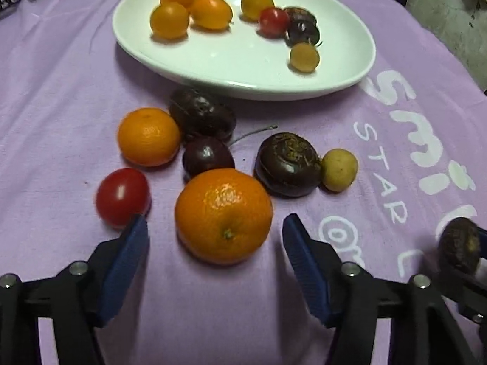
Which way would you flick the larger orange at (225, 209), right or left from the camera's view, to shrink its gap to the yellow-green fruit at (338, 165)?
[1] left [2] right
2
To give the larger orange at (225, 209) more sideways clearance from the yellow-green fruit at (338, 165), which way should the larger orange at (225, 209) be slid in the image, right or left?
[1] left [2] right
1
